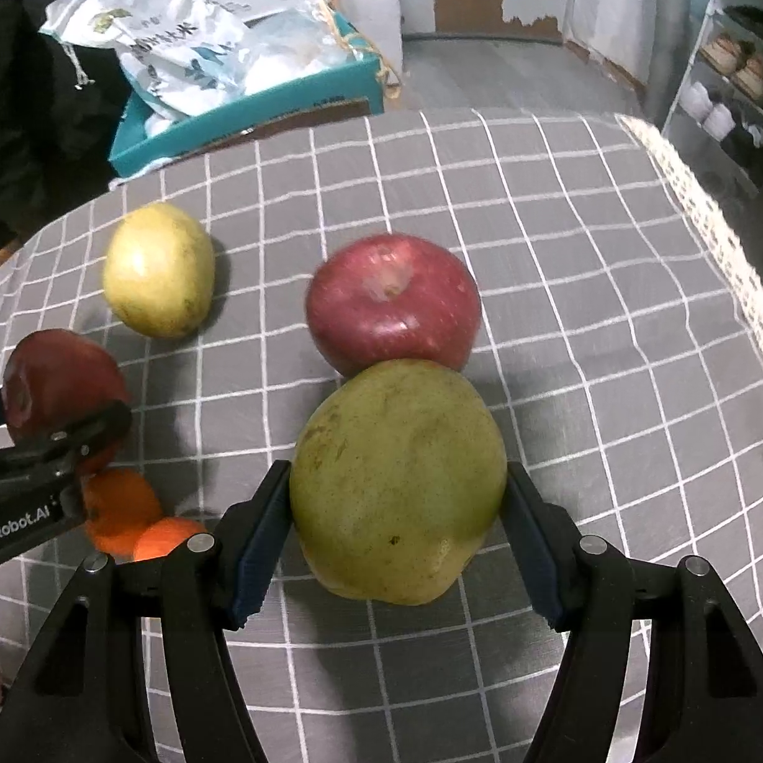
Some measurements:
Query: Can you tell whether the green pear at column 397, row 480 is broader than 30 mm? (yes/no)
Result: yes
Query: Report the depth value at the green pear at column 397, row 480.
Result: about 8.9 cm
